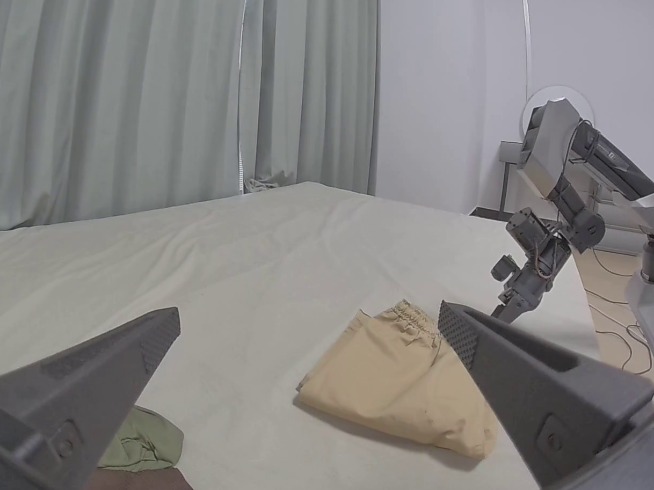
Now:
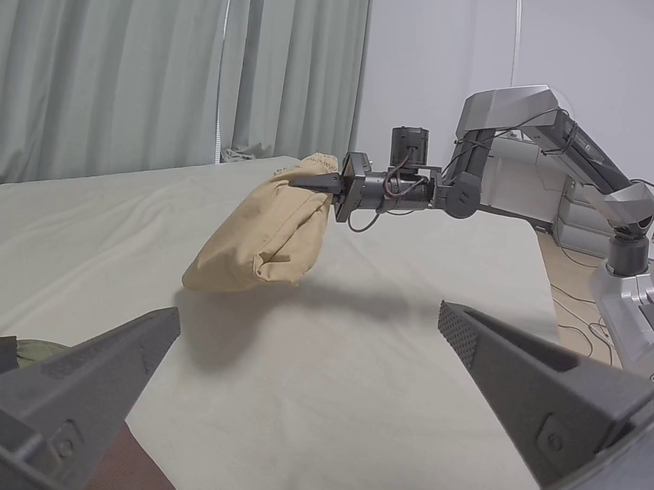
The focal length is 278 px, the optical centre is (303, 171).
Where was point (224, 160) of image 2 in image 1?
[248, 190]
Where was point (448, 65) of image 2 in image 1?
[462, 76]
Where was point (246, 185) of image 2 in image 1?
[274, 216]
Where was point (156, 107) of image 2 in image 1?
[178, 143]
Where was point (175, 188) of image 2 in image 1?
[203, 223]
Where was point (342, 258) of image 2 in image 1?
[378, 287]
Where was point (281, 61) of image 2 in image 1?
[297, 88]
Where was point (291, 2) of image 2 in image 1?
[302, 29]
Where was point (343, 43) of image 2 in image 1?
[356, 64]
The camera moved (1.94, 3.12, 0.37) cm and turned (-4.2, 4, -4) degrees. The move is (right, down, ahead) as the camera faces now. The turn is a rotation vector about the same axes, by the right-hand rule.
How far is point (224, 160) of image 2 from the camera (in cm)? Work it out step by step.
Same point in image 1: (248, 190)
Lens distortion: small
Without the rotation = (248, 190) rotated by (4.2, -4, 4) degrees = (227, 165)
Parallax in y = 165 − 160 = 5 px, too small to triangulate
Depth by eye ≈ 150.4 cm
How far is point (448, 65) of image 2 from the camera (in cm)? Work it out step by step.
Same point in image 1: (462, 76)
Lens distortion: too large to triangulate
Depth by eye ≈ 193.0 cm
